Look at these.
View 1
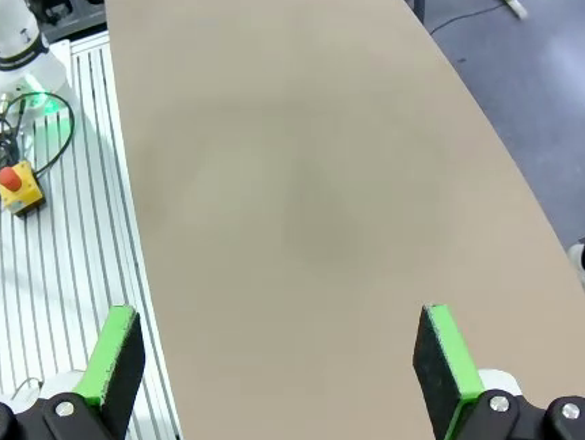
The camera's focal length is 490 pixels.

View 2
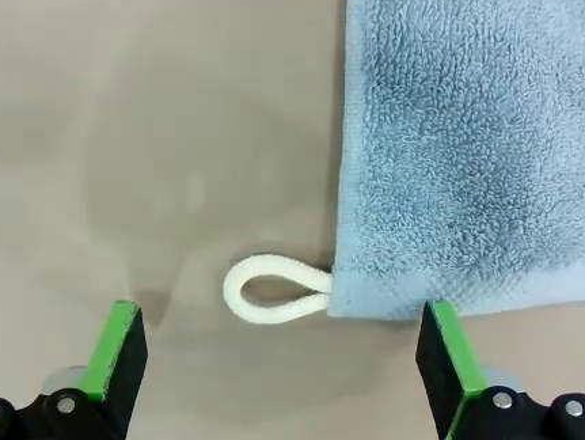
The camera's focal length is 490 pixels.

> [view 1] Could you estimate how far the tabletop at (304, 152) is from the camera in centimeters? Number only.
76.1
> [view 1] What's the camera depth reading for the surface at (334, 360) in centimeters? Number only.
61.7
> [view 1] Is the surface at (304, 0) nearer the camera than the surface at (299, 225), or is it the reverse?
surface at (299, 225)
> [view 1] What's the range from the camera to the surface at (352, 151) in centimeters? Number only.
76.0
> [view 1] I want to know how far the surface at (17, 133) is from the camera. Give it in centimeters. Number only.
94.8
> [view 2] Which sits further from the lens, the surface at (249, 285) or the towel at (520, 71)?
surface at (249, 285)
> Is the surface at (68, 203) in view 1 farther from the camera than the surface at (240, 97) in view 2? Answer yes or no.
Yes
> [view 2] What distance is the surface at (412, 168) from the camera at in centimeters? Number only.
13.1
